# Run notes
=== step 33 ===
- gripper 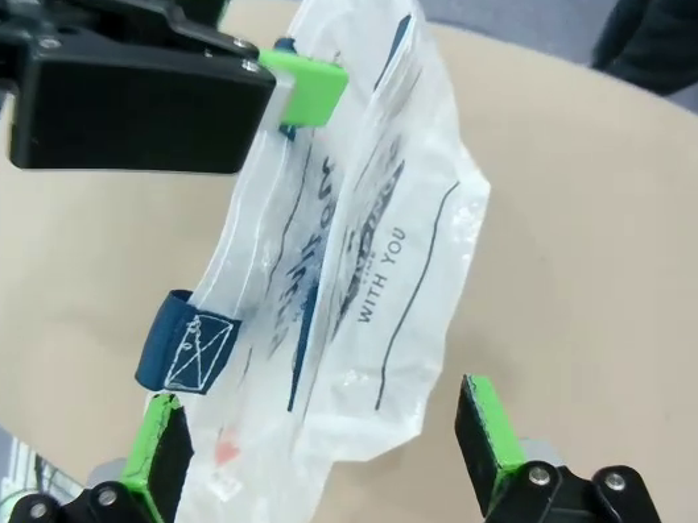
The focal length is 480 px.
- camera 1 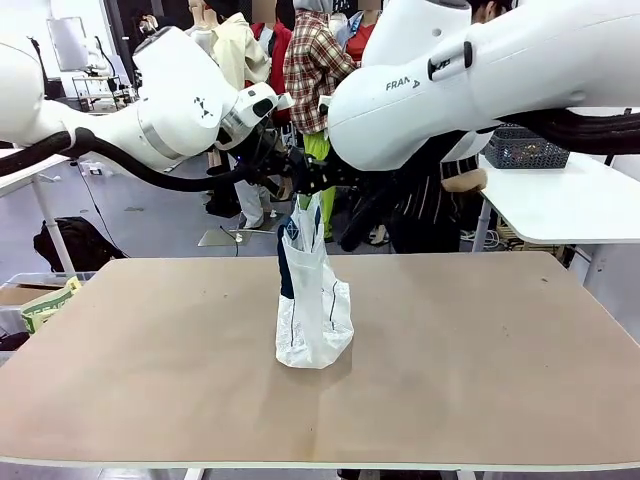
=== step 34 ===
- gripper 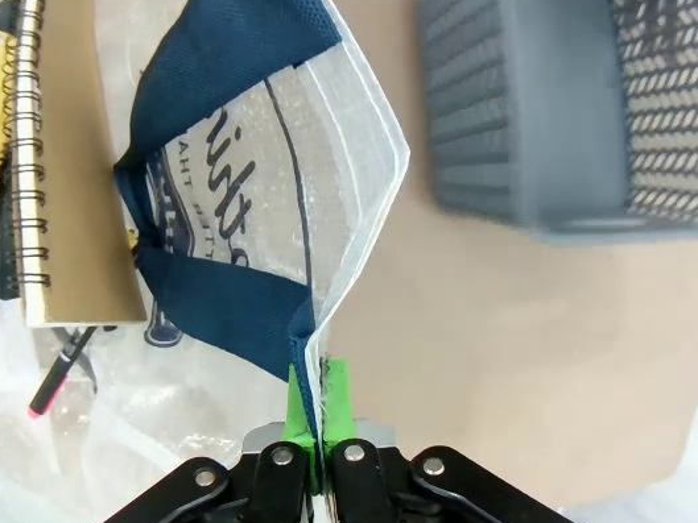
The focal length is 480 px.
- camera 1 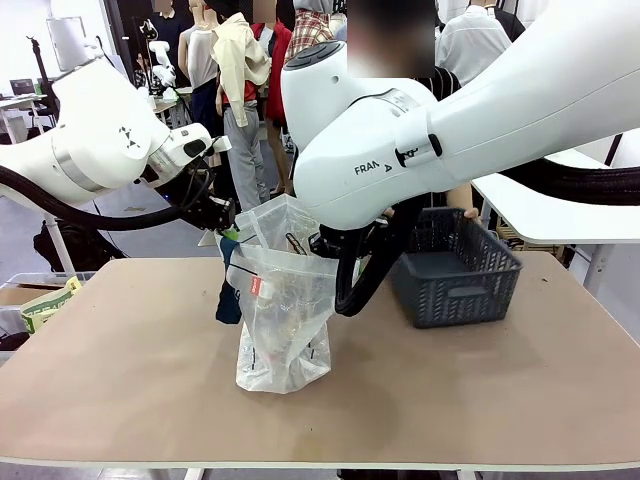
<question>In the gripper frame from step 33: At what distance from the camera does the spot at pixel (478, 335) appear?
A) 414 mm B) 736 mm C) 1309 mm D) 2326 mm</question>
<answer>A</answer>
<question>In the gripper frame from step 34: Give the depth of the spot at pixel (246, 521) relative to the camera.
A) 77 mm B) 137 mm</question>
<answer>A</answer>
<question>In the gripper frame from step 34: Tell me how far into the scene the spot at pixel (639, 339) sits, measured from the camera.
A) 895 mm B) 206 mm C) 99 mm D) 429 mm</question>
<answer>D</answer>
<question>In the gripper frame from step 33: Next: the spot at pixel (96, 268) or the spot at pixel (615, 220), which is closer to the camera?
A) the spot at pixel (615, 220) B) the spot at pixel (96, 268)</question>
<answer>A</answer>
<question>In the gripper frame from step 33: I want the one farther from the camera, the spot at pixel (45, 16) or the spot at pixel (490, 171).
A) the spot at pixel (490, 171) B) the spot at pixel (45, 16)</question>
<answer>A</answer>
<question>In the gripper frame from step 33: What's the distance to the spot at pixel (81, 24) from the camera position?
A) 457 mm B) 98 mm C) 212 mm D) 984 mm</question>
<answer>B</answer>
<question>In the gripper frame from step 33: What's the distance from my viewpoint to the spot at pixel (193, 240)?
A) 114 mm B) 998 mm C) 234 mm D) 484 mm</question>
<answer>D</answer>
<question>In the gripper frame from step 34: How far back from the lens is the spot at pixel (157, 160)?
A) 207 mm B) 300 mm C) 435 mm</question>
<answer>A</answer>
